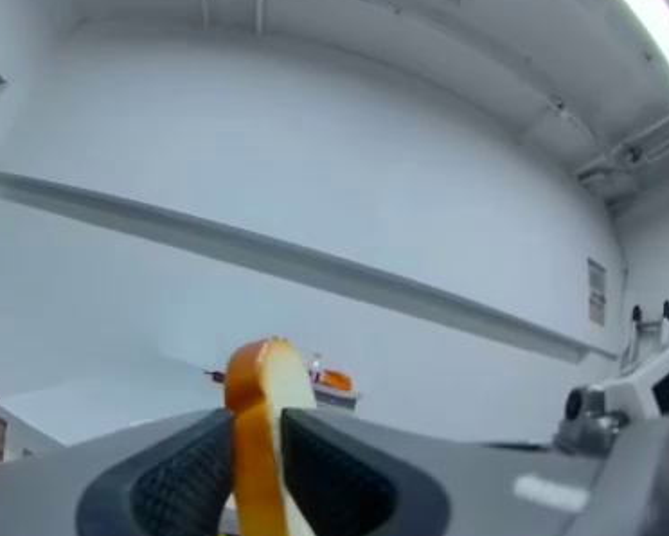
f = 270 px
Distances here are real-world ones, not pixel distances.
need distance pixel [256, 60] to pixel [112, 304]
Approximately 1.73 m.
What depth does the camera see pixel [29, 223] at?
Approximately 0.91 m.
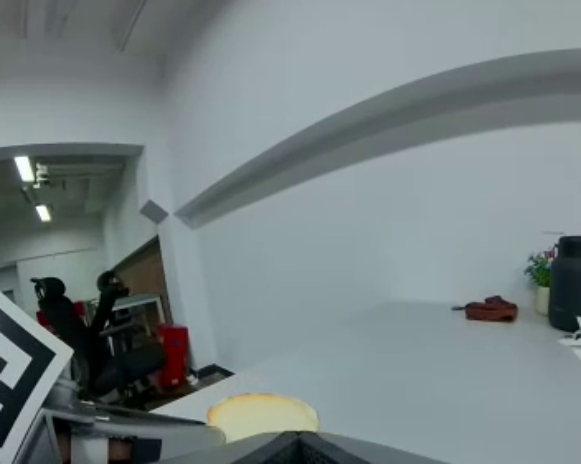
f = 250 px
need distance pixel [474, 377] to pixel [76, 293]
Approximately 6.38 m.
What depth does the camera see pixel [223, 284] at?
Approximately 1.69 m.
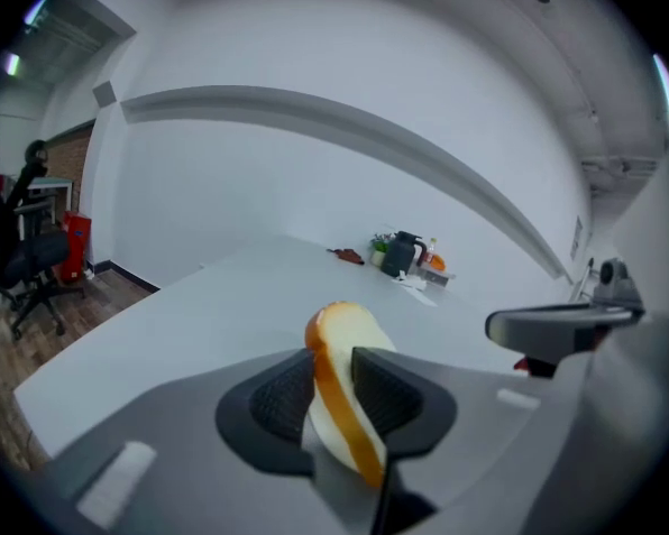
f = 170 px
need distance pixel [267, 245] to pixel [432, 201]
Approximately 0.92 m.
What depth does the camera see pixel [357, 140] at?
Approximately 0.76 m.
